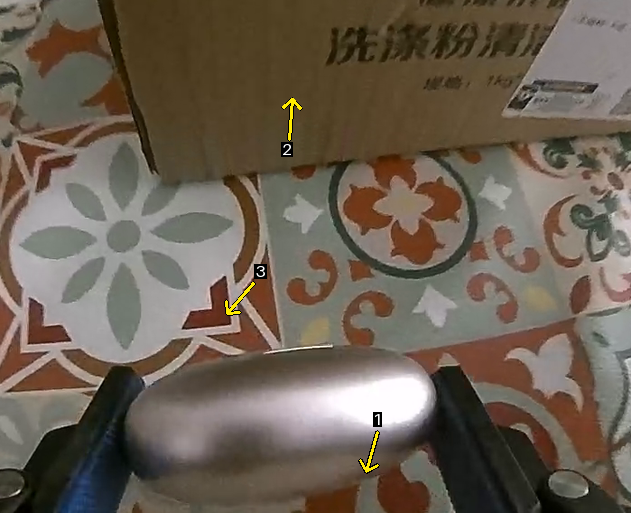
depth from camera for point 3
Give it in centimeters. 16.2
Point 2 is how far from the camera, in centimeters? 15.1
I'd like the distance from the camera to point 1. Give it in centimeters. 9.9
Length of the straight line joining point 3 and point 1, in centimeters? 7.6
